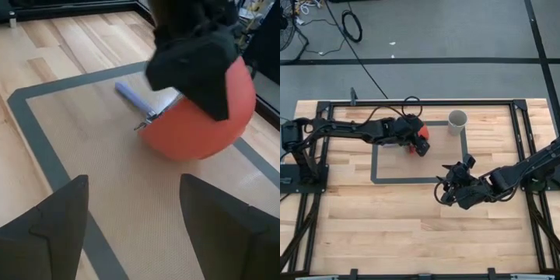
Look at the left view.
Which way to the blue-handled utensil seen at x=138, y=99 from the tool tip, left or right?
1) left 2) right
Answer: 2) right
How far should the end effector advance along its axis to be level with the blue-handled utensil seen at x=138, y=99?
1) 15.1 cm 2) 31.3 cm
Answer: 2) 31.3 cm
